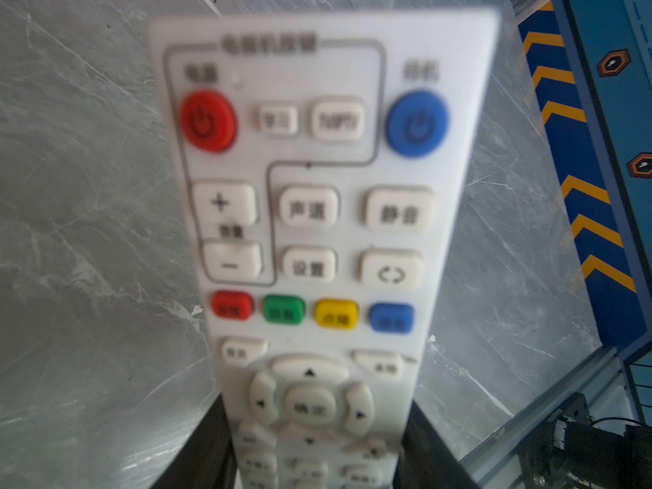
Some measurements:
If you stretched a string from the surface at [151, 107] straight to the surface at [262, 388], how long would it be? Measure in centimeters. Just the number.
22.0

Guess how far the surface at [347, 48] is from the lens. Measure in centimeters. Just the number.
3.8

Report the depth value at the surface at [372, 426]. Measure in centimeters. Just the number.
6.6

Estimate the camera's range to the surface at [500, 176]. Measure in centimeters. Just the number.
46.1

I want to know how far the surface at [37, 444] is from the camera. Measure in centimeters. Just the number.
14.3

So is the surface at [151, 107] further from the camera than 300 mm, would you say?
no

